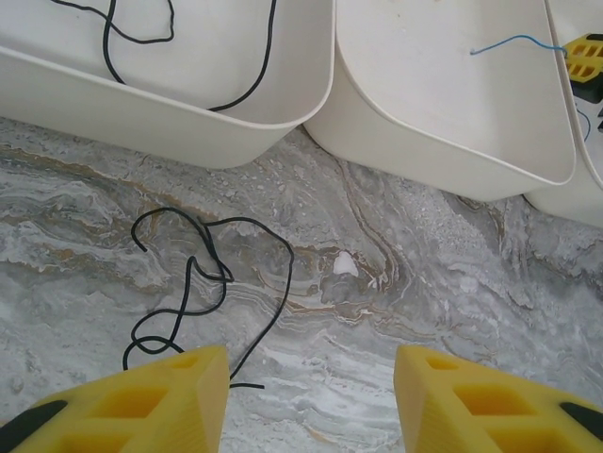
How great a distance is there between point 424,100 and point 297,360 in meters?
0.27

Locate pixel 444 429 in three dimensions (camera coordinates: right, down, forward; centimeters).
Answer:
(2.3, 3.4, 6.2)

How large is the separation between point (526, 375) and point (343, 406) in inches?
7.94

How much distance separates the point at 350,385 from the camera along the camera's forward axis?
0.25 meters

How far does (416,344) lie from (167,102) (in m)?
0.24

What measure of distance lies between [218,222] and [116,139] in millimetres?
73

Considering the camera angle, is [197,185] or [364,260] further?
[364,260]

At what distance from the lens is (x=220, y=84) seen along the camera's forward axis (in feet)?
0.82

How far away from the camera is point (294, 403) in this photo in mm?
225

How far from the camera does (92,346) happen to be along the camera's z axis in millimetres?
183

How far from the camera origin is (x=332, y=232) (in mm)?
272

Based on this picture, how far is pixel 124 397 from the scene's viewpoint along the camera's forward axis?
0.07 metres

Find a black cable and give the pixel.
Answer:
(222,279)

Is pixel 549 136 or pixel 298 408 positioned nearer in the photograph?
pixel 298 408

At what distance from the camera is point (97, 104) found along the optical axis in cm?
15.7

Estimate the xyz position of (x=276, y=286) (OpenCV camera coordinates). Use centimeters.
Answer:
(-1.9, 3.8, 24.0)

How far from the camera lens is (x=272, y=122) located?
247 millimetres
